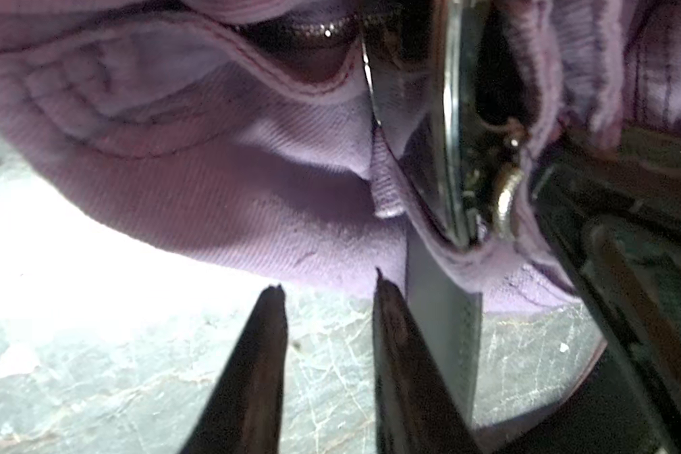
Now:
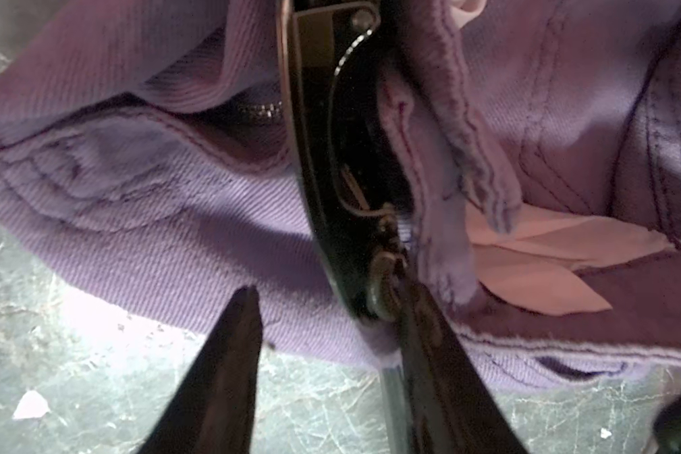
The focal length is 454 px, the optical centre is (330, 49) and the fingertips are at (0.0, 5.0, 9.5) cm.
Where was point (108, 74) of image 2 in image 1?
out of view
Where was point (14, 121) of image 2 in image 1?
[44, 14]
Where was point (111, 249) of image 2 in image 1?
[139, 176]
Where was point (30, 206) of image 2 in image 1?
[52, 122]
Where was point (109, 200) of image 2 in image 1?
[135, 121]
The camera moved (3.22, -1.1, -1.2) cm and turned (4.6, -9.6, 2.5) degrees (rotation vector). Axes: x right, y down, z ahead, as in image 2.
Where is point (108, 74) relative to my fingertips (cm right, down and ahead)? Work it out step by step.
In image 1: out of view, so can't triangulate
Depth by eye ≈ 9.9 cm
Right of the camera = (x − centre x) × depth / focal length = (108 − 330) × 9.9 / 454 = -4.8 cm
Down from the camera = (y − centre y) × depth / focal length = (74 − 49) × 9.9 / 454 = 0.5 cm
Offset = (right, down, depth) − fingertips = (-4.8, 0.5, 9.9) − (0.0, 5.0, 9.5) = (-4.8, -4.5, 0.4) cm
Would closing now pinch that exact spot? no
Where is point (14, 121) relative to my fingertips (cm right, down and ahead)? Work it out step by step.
In image 1: (44, 14)
Lens distortion: small
Without the rotation = (44, 14) rotated by (-4.6, 9.6, -2.5) degrees = (141, 62)
Parallax in x = 141 − 14 = 127 px
Pixels from centre = 141 − 330 = -189 px
Depth = (focal length × move right − pixels from centre × move ahead) / parallax = (454 × 3.22 − (-189) × (-1.2)) / 127 = (1461.88 − 226.8) / 127 = 1235.08 / 127 = 9.7 cm
Right of the camera = (x − centre x) × depth / focal length = (14 − 330) × 9.7 / 454 = -6.8 cm
Down from the camera = (y − centre y) × depth / focal length = (121 − 49) × 9.7 / 454 = 1.5 cm
Offset = (right, down, depth) − fingertips = (-6.8, 1.5, 9.7) − (0.0, 5.0, 9.5) = (-6.8, -3.5, 0.2) cm
Would closing now pinch that exact spot? no
